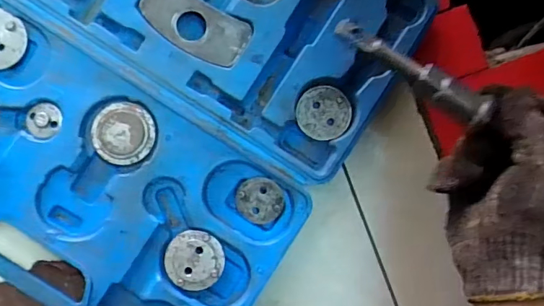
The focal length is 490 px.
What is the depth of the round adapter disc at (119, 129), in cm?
41.8
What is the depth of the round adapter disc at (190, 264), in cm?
41.0
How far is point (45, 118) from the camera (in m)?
0.416
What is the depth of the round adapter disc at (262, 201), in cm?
41.9
